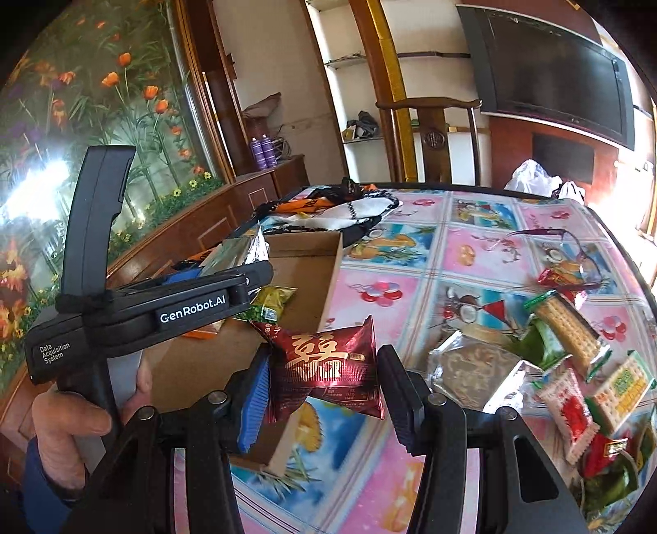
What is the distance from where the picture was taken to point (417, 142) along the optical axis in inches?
49.97

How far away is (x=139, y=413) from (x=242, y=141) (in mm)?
1698

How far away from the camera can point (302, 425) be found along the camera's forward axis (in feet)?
0.585

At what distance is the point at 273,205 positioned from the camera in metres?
0.534

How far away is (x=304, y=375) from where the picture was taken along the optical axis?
0.096 m

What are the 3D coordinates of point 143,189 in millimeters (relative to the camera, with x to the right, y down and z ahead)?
(-866, -454, 920)

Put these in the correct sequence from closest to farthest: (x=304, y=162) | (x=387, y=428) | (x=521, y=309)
(x=387, y=428)
(x=521, y=309)
(x=304, y=162)

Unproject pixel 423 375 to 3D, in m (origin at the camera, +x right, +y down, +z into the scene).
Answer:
(0.081, 0.075, 0.186)

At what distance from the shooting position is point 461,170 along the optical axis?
127.5cm

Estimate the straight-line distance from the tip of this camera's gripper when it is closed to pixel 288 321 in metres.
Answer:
0.150

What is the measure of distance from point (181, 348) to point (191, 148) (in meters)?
1.316

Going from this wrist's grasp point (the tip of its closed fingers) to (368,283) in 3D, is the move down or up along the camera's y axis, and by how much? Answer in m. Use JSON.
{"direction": "up", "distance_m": 0.037}

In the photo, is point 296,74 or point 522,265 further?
point 296,74

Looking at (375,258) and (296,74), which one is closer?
(375,258)

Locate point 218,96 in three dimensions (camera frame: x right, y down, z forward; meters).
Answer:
(-0.689, -1.216, 1.193)

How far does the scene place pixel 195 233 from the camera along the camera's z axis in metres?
1.145

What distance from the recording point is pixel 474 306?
232mm

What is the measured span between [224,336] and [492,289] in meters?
0.314

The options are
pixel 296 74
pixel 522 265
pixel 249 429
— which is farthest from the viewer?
pixel 296 74

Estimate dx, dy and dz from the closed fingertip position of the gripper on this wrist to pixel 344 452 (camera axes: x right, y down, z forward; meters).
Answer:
(0.013, 0.085, 0.024)

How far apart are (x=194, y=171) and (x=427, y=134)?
46.71 inches

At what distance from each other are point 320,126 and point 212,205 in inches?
35.32

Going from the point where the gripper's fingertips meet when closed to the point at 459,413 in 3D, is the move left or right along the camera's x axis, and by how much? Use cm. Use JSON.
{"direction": "right", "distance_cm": 4.1}

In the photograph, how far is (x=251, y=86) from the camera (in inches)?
54.84

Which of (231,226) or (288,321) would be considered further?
(231,226)

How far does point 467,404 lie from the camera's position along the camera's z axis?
0.127 metres

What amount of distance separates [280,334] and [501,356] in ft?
0.495
